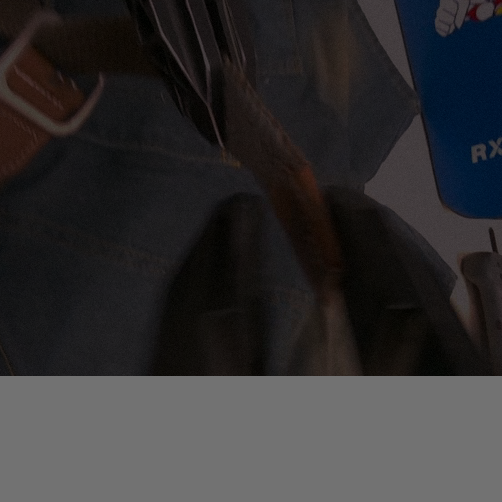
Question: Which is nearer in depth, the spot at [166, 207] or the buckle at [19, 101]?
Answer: the buckle at [19, 101]

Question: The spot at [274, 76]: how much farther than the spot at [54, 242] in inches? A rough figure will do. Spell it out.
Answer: four inches

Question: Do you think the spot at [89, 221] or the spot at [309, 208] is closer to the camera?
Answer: the spot at [309, 208]

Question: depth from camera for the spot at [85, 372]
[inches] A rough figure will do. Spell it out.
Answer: seven inches

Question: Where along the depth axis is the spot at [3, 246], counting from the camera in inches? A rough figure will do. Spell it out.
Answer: seven inches

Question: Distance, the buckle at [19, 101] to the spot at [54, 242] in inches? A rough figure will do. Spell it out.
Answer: three inches

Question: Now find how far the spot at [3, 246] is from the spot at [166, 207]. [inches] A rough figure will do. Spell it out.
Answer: three inches

